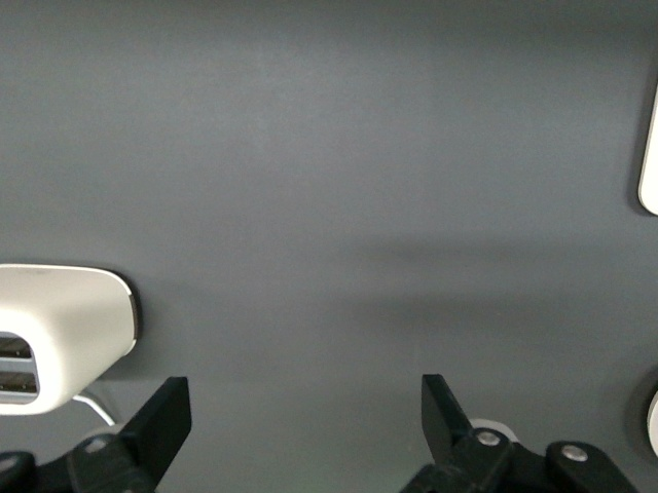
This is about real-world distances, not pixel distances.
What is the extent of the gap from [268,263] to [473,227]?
27.6 centimetres

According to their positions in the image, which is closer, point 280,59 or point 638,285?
point 280,59

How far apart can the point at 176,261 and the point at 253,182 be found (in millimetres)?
157

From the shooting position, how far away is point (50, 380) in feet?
1.410

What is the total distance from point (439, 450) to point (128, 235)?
53.1 centimetres

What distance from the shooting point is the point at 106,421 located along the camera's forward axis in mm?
616

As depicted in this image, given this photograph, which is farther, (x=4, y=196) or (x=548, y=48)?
(x=4, y=196)

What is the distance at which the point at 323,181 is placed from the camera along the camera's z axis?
20.24 inches

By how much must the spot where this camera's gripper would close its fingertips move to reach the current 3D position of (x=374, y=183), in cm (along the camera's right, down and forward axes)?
(6.5, -14.9, 34.7)

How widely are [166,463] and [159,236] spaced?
46.3 cm

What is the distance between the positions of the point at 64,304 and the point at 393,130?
1.440 feet

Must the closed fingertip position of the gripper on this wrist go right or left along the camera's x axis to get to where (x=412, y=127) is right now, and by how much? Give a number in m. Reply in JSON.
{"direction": "right", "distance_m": 0.110}

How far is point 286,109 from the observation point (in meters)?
0.495

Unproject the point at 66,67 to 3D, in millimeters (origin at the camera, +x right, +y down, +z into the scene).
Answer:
(-334, -231, 496)

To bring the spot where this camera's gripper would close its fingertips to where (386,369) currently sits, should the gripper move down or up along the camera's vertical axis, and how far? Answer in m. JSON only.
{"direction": "down", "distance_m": 0.108}

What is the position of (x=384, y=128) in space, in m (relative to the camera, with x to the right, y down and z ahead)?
(0.064, -0.152, 0.495)

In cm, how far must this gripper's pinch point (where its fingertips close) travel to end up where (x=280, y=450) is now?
52.2

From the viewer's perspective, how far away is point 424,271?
536 mm

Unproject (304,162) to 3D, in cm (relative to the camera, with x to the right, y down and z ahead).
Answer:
(-3.5, -11.3, 51.0)

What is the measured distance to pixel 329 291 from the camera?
0.550m

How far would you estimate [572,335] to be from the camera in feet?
1.795

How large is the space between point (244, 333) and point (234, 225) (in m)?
0.157

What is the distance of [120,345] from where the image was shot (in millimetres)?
537

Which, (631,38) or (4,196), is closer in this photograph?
(631,38)

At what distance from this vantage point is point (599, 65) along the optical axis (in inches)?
18.30
